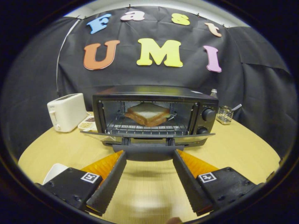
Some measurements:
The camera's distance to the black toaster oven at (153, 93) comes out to 221 mm.
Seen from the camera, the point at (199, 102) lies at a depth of 212 mm.
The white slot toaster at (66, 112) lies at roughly 311 mm from the camera.
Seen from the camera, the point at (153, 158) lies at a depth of 136 mm.
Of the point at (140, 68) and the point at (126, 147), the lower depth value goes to the point at (126, 147).
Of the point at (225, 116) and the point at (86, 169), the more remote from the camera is the point at (225, 116).
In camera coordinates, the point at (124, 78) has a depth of 670 mm.
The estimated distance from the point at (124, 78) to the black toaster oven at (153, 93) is 537 mm.
